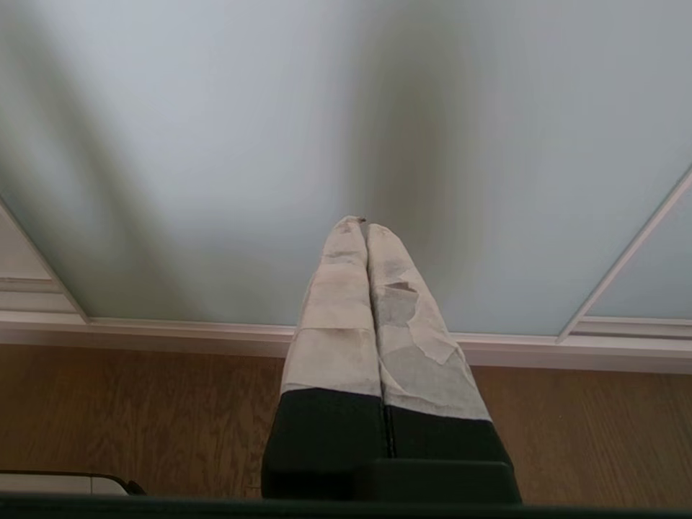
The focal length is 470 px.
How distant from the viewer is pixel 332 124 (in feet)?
1.60

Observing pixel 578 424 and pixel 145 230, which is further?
pixel 578 424

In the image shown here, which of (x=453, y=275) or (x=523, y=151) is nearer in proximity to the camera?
(x=523, y=151)

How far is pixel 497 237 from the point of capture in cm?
62.4

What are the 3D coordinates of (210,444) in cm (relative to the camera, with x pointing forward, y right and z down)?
(77.1, -23.1, 31.3)

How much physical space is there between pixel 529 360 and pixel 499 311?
177 millimetres

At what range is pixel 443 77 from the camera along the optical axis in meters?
0.44

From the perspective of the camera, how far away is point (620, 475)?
2.611 feet

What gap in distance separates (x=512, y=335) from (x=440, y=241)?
12.13 inches

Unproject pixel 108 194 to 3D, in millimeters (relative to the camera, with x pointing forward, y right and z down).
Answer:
(571, -302, -82)

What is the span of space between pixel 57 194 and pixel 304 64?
0.37 metres

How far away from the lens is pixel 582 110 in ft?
1.55

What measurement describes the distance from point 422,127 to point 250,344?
532 mm

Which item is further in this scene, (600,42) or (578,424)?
(578,424)

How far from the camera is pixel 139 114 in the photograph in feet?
1.57

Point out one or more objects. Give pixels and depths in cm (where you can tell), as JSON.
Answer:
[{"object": "frosted glass", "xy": [287, 108]}, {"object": "wooden floor", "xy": [71, 411], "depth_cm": 79.0}]

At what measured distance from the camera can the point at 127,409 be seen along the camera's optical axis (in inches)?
31.47

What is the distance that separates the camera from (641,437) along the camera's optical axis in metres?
0.84
